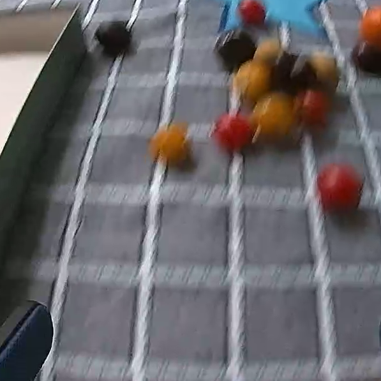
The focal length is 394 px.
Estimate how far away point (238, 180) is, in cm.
19.8
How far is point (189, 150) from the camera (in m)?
0.200
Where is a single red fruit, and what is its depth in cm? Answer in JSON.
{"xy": [339, 186], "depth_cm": 17.7}
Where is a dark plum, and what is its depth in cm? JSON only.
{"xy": [371, 56], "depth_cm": 23.7}
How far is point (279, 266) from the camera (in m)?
0.172
